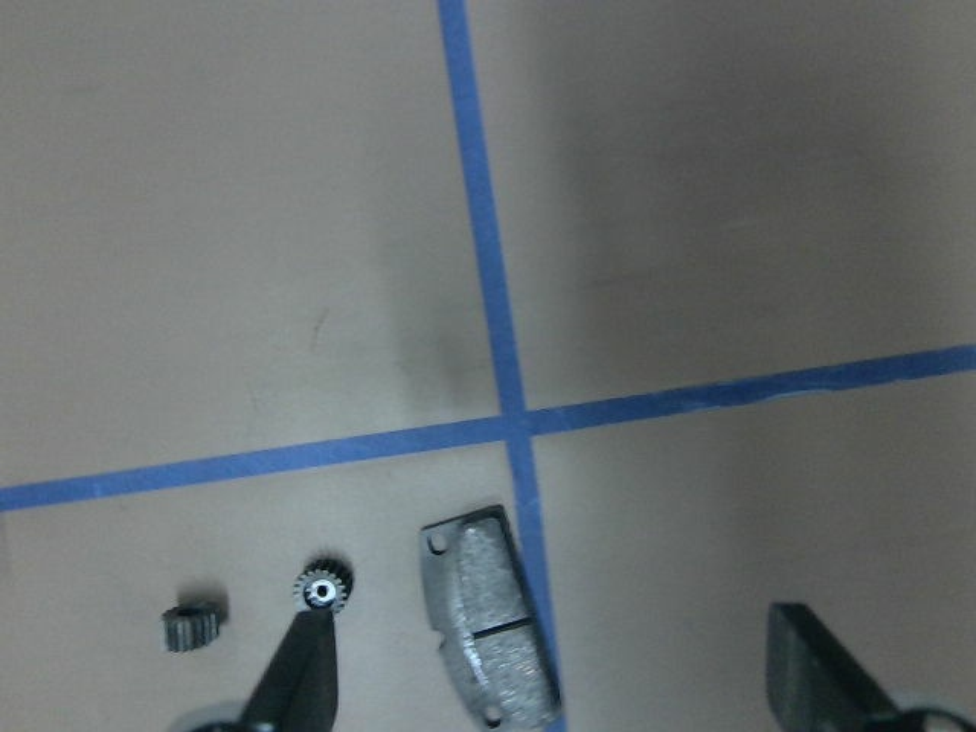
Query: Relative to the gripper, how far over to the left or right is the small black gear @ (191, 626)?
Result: Left: 12.9 cm.
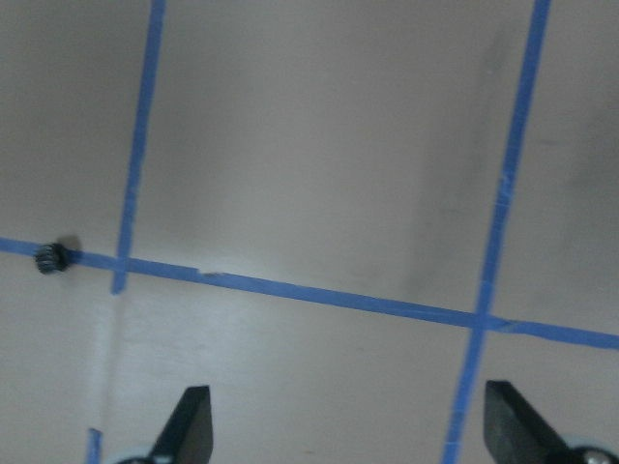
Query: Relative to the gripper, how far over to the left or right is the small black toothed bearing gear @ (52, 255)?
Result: Left: 19.0 cm.
